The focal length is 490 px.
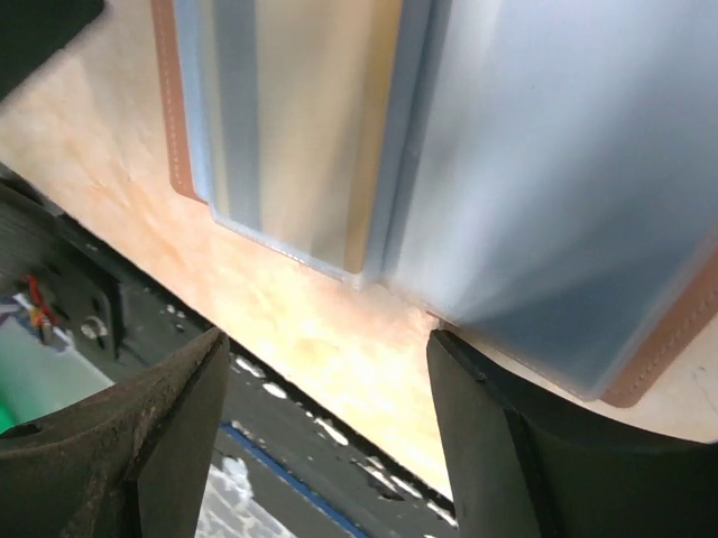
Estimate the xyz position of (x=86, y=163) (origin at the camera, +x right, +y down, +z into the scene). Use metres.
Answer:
(-0.118, -0.046, 0.205)

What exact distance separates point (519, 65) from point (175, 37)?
4.05 inches

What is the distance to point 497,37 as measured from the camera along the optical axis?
9.5 centimetres

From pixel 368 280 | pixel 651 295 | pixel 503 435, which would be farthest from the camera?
pixel 368 280

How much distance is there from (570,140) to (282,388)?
0.534ft

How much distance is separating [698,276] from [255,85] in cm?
10.9

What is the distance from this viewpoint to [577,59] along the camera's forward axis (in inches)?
3.57

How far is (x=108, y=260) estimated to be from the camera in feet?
0.787

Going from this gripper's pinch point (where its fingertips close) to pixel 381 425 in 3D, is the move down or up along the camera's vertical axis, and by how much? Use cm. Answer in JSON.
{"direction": "down", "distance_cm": 4.1}

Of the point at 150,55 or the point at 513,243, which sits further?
the point at 150,55

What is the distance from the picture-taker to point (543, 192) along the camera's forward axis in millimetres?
106

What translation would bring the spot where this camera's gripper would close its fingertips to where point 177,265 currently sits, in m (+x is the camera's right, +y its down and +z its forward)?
(-0.070, -0.023, 0.061)

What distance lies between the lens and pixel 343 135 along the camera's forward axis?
0.115 meters

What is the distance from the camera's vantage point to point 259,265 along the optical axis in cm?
17.9

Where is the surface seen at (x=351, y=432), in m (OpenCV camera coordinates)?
(-0.003, 0.070, 0.207)

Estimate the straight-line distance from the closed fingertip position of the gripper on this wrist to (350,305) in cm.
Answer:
2.0

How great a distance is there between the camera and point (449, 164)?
114mm

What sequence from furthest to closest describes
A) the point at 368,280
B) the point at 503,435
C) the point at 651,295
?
the point at 368,280, the point at 651,295, the point at 503,435

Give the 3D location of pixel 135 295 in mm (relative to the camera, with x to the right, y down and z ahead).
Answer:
(-114, 13, 241)

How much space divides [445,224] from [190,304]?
14.3cm

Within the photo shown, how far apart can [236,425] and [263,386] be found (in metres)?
0.051

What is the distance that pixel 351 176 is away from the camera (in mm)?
121

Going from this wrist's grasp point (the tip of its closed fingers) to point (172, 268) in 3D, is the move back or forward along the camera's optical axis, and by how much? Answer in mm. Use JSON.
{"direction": "forward", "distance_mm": 64}

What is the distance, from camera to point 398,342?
162 millimetres

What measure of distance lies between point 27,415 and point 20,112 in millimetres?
442

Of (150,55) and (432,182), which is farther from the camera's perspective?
(150,55)

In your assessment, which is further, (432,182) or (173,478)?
(432,182)
